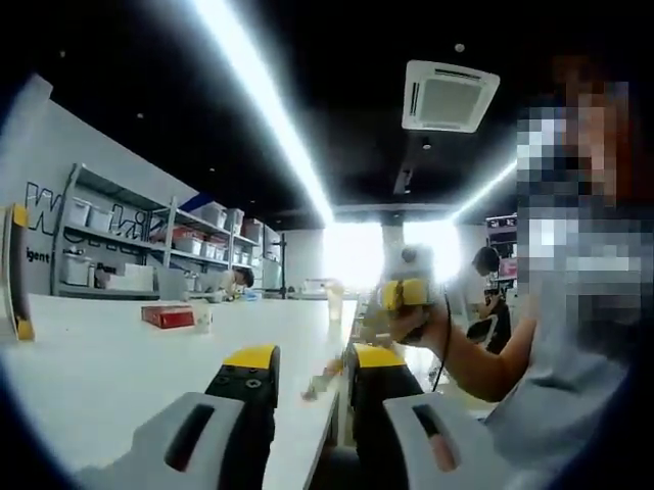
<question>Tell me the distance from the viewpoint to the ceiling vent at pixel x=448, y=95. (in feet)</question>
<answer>4.6 feet</answer>
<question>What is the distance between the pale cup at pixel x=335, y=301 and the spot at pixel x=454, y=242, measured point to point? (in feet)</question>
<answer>16.4 feet</answer>
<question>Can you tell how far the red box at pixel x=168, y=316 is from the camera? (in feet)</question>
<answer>1.7 feet</answer>
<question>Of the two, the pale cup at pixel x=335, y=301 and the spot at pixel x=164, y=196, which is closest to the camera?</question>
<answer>The pale cup at pixel x=335, y=301</answer>
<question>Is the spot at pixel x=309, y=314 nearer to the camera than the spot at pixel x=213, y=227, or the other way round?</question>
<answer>The spot at pixel x=309, y=314</answer>
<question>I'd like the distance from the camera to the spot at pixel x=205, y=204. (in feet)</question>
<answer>11.8 feet</answer>
